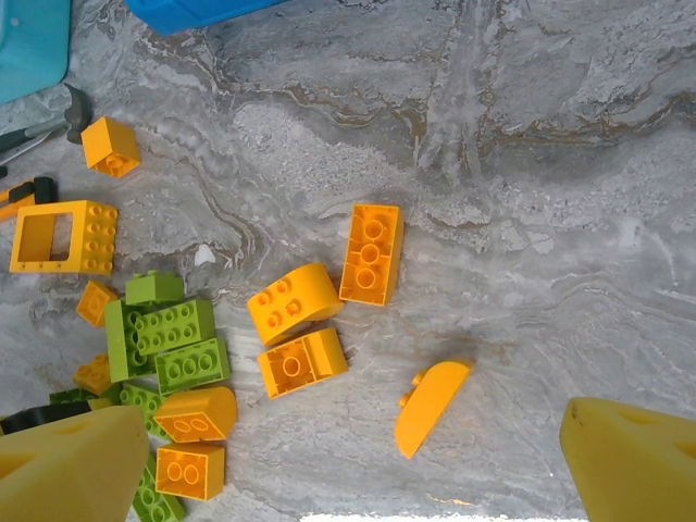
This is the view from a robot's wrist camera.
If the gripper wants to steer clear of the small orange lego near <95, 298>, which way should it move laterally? right
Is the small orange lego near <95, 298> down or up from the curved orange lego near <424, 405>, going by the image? up
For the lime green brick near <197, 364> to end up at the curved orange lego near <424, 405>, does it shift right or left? right
